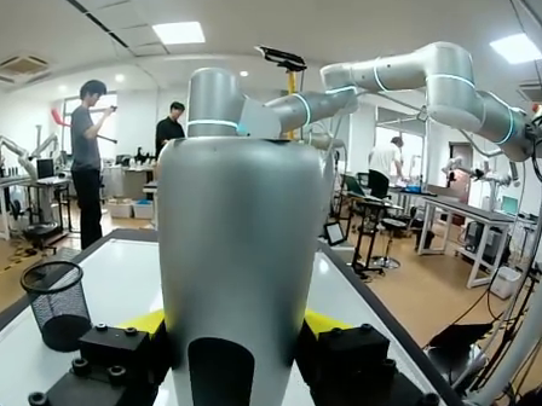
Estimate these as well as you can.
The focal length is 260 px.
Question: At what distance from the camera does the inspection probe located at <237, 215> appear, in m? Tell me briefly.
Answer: Maybe 0.07 m.

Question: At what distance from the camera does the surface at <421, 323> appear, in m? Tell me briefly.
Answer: Maybe 1.52 m.

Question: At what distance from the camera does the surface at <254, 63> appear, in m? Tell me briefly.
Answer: Maybe 3.78 m.

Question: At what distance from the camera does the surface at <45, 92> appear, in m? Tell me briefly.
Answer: Maybe 3.41 m.

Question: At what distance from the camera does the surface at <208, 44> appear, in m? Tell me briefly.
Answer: Maybe 3.09 m.

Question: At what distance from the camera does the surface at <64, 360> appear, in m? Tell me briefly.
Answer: Maybe 0.18 m.

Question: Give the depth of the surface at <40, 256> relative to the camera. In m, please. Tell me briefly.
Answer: The depth is 1.77 m.

